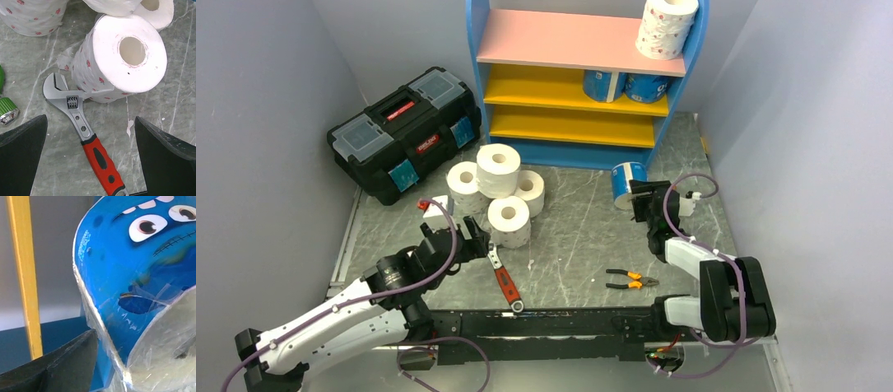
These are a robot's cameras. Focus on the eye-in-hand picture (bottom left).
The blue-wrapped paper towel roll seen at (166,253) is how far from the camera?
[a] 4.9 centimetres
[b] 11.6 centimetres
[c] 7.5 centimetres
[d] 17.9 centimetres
[b]
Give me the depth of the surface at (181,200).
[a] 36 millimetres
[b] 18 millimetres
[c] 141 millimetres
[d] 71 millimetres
[c]
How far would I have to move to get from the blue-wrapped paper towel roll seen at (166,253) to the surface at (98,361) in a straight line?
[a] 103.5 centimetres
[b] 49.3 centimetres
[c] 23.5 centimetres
[b]
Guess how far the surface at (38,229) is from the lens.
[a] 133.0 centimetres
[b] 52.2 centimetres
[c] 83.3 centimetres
[b]
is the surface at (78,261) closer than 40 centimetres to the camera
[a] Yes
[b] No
[a]
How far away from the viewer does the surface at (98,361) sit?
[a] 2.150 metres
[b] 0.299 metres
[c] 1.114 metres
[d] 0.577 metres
[d]
